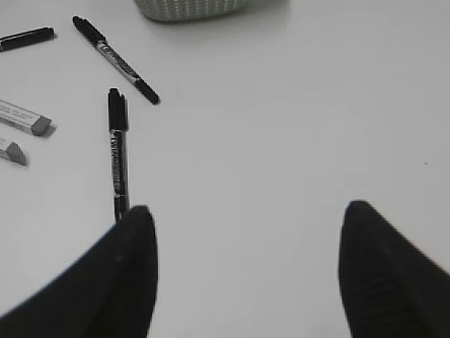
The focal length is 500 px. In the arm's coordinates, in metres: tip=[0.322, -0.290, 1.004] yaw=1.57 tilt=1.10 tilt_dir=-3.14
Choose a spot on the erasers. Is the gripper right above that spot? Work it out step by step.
Erasers: at (17, 116)
Spot straight below the gripper: below the image
Error right in the image ≈ -0.191 m
Error up in the image ≈ 0.225 m
Image right, in the arm's axes = (cos(yaw), sin(yaw)) = (cos(1.57), sin(1.57)) = (0.001, 1.000)
Image up, in the arm's axes = (-sin(yaw), cos(yaw)) = (-1.000, 0.001)
Move = error right · image right + error up · image up = -0.191 · (0.001, 1.000) + 0.225 · (-1.000, 0.001) = (-0.225, -0.191) m
Target = tip + move = (0.322, -0.290) + (-0.225, -0.191) = (0.097, -0.481) m
Length of the move = √((-0.225)² + (-0.191)²) = 0.295 m
Lined up (within 0.02 m)? 0.295 ≥ 0.02, so no
